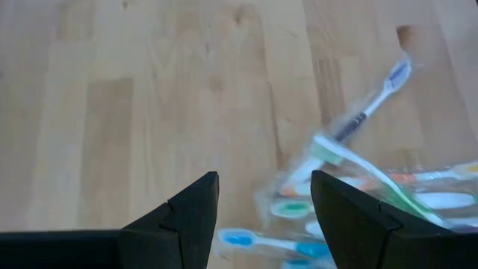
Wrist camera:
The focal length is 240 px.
depth reading for the toothbrushes seen at (358, 179): 205 millimetres
the toothbrushes seen at (358, 179) L-R distance from jaws: right by 90 millimetres
vertical aim offset for the toothbrushes seen at (358, 179), gripper frame: down by 49 millimetres
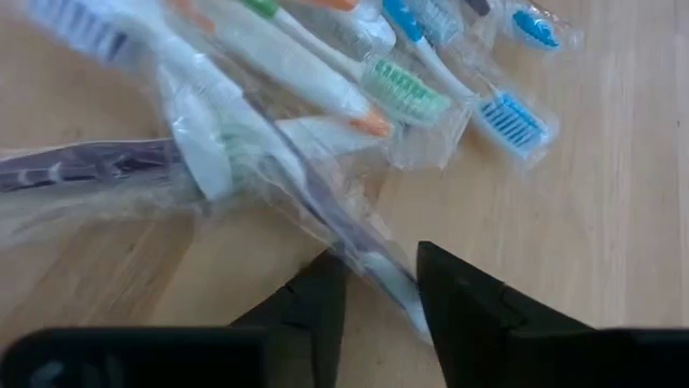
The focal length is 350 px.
depth reading for the wrapped dark-handled toothbrush seen at (379, 277): 110 millimetres
vertical aim offset for the wrapped dark-handled toothbrush seen at (379, 277), gripper frame: down by 7 millimetres
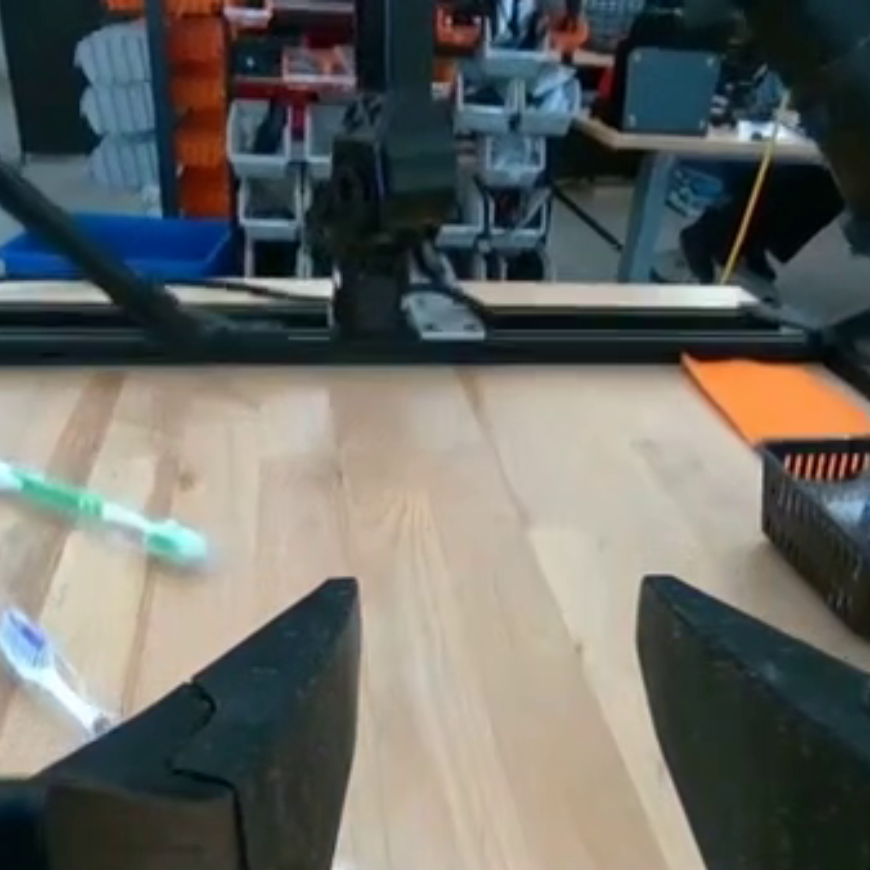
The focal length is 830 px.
depth reading for the green toothbrush: 429 millimetres
